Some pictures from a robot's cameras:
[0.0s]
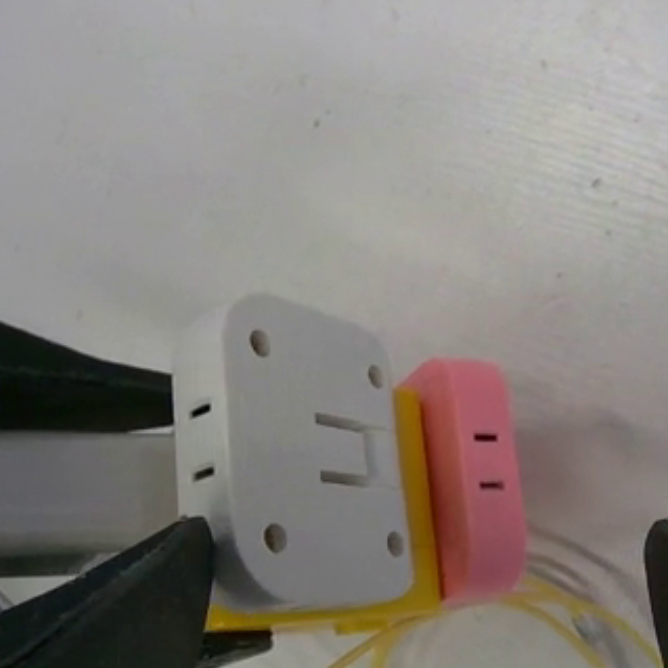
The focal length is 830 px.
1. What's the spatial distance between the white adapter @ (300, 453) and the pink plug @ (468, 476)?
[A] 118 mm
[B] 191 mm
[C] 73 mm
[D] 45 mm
[D] 45 mm
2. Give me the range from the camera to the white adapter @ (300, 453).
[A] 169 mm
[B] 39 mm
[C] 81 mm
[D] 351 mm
[A] 169 mm
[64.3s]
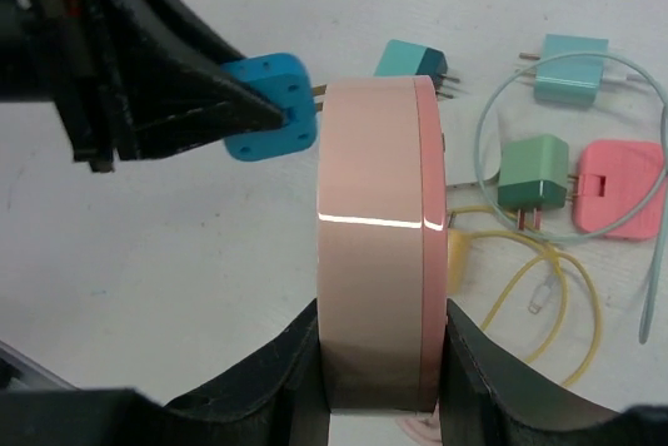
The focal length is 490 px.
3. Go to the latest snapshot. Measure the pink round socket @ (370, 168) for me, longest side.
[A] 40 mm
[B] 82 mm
[B] 82 mm
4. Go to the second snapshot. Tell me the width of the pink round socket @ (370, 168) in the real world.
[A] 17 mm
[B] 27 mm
[B] 27 mm
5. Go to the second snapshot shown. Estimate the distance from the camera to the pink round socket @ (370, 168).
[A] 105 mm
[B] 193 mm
[A] 105 mm
